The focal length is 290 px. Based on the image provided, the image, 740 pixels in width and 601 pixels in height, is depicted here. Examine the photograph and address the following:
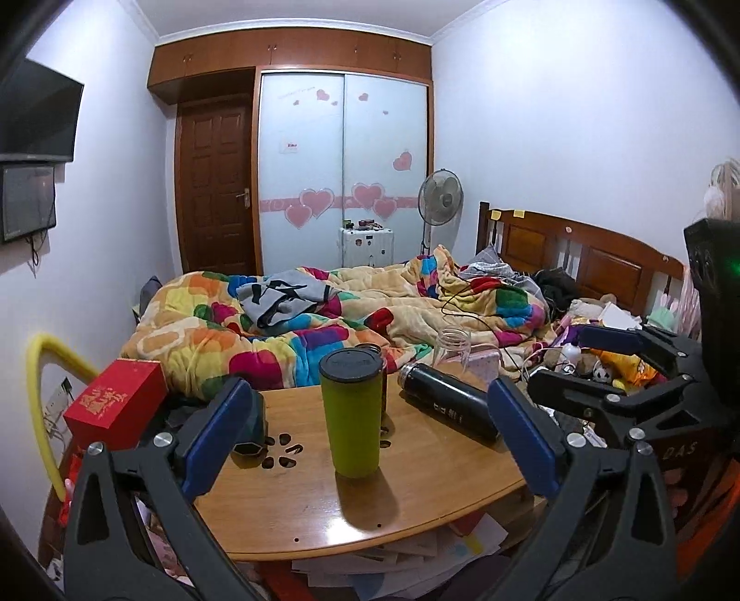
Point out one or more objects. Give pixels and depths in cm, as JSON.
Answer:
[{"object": "wooden table", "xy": [416, 499], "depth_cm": 29.0}, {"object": "green cup", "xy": [353, 413], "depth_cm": 26.9}]

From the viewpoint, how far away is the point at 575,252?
1145 mm

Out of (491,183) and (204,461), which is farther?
(491,183)

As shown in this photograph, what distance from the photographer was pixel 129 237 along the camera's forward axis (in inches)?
58.95

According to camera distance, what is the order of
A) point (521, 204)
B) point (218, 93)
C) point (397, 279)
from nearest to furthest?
point (397, 279), point (521, 204), point (218, 93)

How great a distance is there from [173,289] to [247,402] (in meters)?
1.150

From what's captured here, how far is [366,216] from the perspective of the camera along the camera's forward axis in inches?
92.78

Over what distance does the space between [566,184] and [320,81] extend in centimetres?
198.7

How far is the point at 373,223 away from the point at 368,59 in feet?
5.009

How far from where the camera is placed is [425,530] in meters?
0.246

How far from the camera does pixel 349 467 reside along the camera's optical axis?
301mm

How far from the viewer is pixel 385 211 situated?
2.384m

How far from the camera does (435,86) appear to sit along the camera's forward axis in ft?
6.601

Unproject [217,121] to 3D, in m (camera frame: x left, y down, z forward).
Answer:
(1.532, -1.772, 2.123)

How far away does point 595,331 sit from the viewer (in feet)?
0.571

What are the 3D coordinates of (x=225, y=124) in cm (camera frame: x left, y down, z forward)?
(144.1, -173.6, 217.2)

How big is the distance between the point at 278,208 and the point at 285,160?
39.8cm

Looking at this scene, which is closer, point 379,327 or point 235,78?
point 379,327
